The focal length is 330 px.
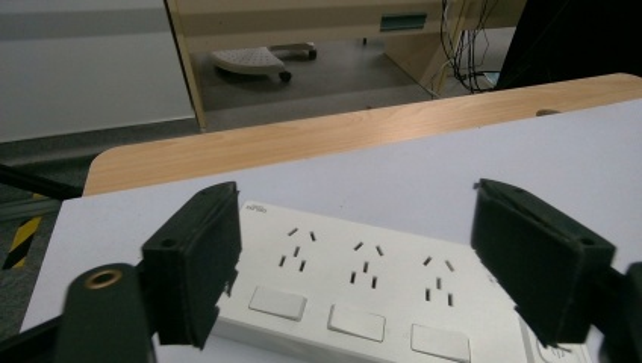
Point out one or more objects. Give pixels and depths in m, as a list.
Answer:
- power strip (356, 291): 0.188 m

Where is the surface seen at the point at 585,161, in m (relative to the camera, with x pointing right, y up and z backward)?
(0.267, 0.021, -0.330)

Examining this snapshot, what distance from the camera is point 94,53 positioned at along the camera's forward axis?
106.3 centimetres

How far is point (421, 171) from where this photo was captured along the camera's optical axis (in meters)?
0.306

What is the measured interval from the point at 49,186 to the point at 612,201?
1312 millimetres

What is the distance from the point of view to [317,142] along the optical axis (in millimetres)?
366

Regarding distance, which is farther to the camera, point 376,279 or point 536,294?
point 376,279

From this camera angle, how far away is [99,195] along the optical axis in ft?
0.869

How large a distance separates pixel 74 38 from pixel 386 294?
1274 millimetres

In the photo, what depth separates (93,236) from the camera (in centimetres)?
23.7

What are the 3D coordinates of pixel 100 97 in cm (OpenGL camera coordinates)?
(-78.4, 30.0, -115.8)

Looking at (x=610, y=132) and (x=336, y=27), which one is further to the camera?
(x=336, y=27)

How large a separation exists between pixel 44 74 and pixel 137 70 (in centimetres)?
27.6

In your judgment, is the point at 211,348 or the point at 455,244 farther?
the point at 455,244

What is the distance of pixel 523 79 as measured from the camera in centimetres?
134.7

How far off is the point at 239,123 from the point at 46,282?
50.56 inches

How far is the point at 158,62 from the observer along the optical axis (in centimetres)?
113.1

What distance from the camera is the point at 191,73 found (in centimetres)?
121.0
